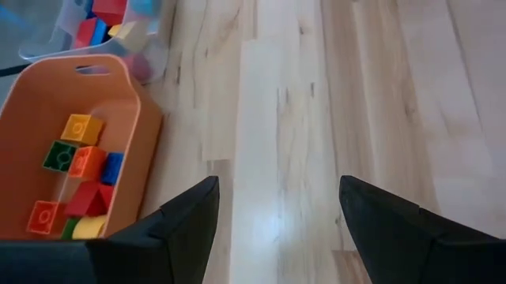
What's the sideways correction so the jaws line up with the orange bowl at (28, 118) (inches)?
Left: 10.1 in
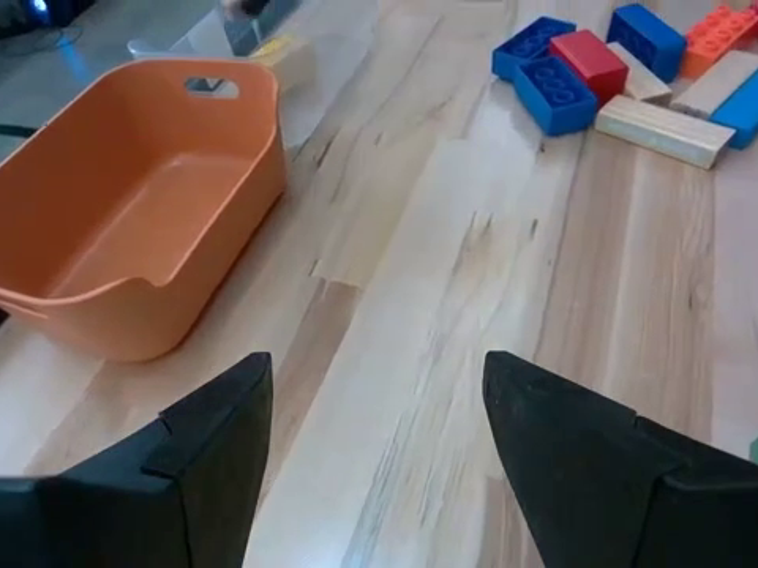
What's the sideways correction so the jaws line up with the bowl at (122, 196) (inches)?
Left: 6.6 in
